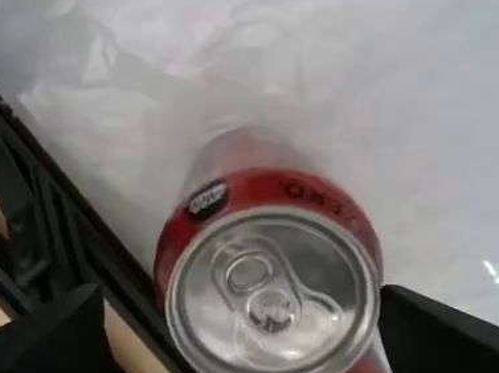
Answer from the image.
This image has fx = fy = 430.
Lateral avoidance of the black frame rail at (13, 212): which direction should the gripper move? Right
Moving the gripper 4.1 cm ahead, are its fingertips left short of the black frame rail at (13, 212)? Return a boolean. True
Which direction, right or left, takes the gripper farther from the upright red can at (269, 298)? Left
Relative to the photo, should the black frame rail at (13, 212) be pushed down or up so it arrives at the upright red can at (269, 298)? Down
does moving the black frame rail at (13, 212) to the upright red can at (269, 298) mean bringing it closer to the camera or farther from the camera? Closer
